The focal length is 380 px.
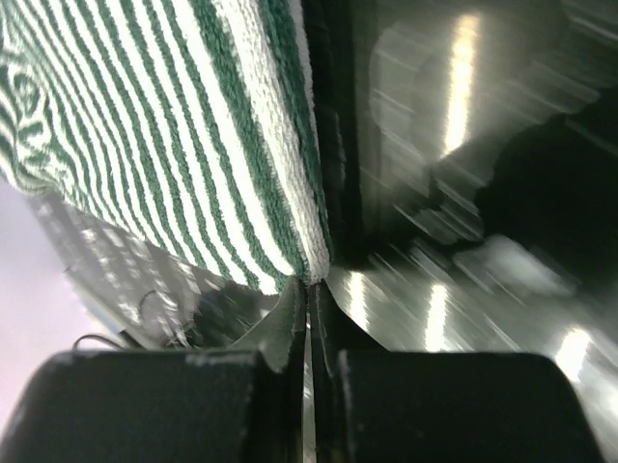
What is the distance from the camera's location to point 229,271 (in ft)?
0.562

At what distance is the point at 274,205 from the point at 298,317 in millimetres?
46

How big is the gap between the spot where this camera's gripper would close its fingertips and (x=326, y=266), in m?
0.017

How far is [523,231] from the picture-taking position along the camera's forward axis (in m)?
0.093

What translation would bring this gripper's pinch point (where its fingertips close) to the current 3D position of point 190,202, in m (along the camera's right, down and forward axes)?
(-0.052, -0.034, 0.018)

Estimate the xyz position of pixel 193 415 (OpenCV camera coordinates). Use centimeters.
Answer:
(-1.0, 1.5, 3.1)

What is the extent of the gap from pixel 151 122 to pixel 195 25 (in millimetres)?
56

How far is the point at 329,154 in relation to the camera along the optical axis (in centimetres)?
12.2

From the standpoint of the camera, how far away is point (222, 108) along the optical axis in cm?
12.7

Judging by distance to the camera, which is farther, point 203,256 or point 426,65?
point 203,256

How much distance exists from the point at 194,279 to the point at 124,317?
329mm

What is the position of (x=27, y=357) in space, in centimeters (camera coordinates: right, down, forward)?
(-51.4, 21.9, 67.3)

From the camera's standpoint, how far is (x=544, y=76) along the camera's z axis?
0.245 feet

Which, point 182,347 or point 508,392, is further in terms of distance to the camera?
point 182,347

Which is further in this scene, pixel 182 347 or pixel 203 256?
pixel 182 347

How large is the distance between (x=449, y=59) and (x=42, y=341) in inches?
32.77

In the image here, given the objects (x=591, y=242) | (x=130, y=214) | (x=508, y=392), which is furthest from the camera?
(x=130, y=214)

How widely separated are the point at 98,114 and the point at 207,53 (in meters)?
0.099

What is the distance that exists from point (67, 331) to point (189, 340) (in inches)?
20.11

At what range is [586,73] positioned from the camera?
2.76 inches

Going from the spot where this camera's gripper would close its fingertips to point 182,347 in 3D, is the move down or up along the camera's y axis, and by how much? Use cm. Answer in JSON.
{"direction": "down", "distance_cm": 9.6}

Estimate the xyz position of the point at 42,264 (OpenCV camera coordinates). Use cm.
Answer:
(-46.2, 5.0, 63.8)

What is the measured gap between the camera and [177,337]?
1.244 ft

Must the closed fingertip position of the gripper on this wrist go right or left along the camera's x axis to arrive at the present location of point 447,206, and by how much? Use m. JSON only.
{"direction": "right", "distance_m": 0.039}

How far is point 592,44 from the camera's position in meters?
0.068

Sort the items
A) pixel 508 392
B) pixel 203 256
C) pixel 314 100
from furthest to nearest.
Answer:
pixel 203 256, pixel 314 100, pixel 508 392

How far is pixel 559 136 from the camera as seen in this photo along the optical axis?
0.078 m
